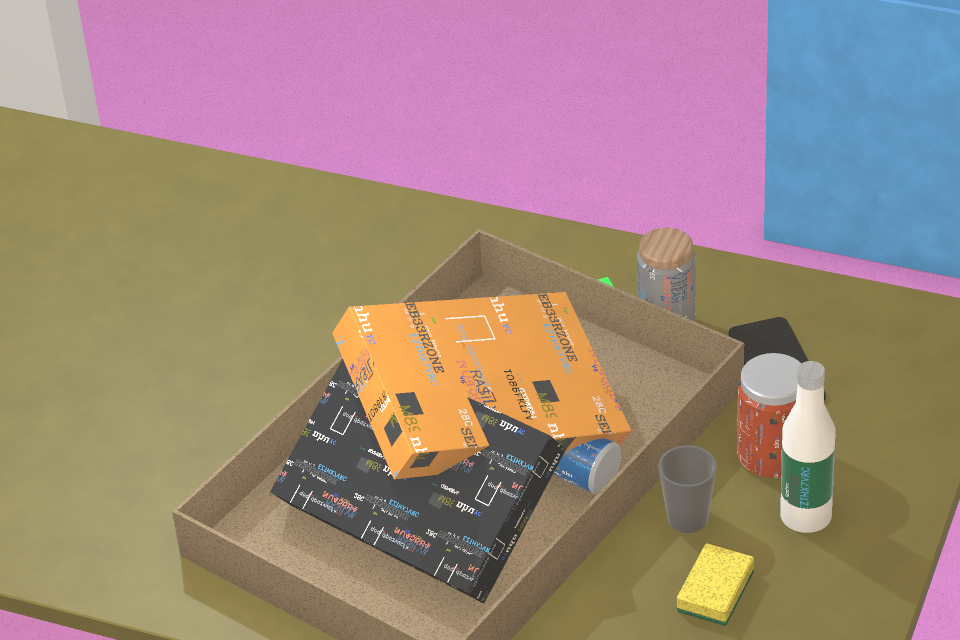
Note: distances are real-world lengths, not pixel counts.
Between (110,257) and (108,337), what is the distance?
0.158m

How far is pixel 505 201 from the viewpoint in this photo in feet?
16.454

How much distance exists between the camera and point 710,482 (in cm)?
318.0

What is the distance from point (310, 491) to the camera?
3230 millimetres

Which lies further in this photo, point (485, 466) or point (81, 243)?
point (81, 243)

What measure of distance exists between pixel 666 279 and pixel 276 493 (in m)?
0.550

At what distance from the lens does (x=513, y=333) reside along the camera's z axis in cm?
329.1

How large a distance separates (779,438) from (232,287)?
784mm

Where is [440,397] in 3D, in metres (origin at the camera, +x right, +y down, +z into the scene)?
(-0.045, 0.089, 3.179)

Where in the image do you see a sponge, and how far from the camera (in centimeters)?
[715, 584], 313.5 centimeters

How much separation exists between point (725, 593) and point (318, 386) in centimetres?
57.4

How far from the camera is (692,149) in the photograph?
509.8 cm

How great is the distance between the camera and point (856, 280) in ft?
11.632

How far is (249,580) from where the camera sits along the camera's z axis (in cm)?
318.3

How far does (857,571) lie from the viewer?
10.409 feet

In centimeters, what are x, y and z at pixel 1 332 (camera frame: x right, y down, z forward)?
(-61.5, 1.6, 356.0)

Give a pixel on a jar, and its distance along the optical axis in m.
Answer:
(765, 411), 3.213 m

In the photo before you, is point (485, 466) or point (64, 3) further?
point (64, 3)

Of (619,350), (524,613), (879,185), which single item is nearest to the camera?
(524,613)
